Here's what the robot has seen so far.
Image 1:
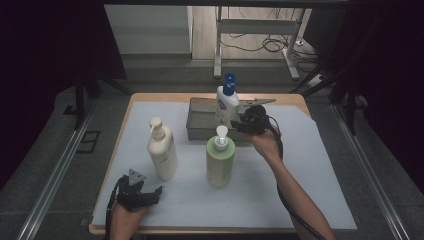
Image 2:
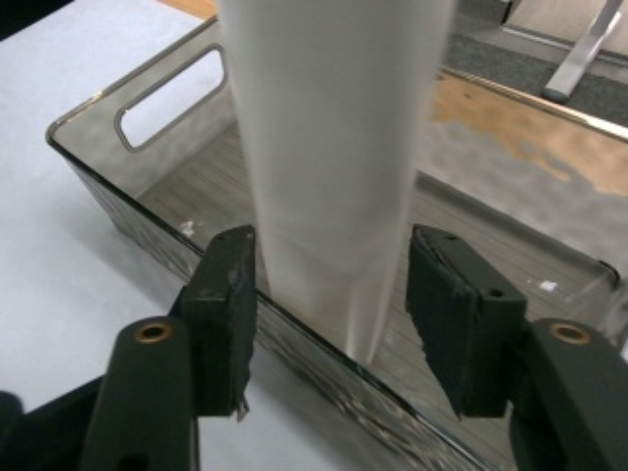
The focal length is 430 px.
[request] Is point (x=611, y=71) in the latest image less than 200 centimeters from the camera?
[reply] Yes
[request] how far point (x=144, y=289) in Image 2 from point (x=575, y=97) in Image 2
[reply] About 134.5 centimeters
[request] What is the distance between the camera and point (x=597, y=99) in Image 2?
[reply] About 120.5 centimeters
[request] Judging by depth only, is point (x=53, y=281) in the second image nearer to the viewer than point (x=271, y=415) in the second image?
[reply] No
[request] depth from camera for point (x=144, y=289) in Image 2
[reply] About 23.7 centimeters
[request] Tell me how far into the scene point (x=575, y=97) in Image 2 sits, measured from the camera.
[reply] About 121.4 centimeters
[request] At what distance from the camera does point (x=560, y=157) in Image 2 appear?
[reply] About 21.2 centimeters
